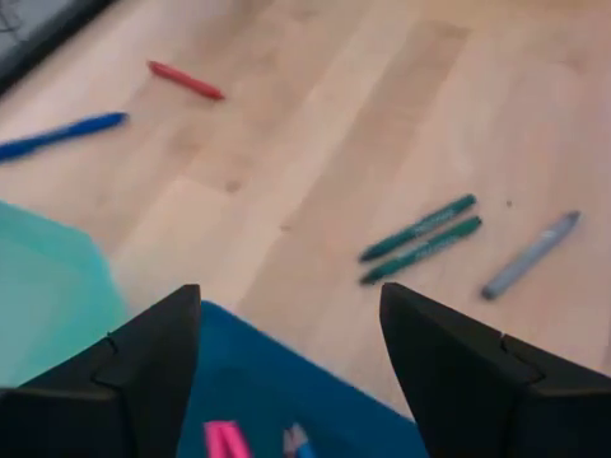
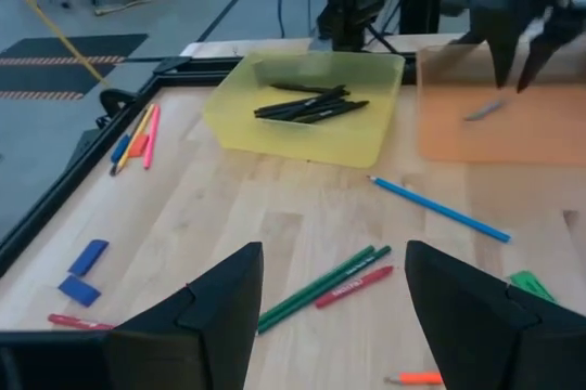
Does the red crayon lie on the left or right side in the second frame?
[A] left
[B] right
B

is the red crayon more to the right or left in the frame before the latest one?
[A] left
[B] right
A

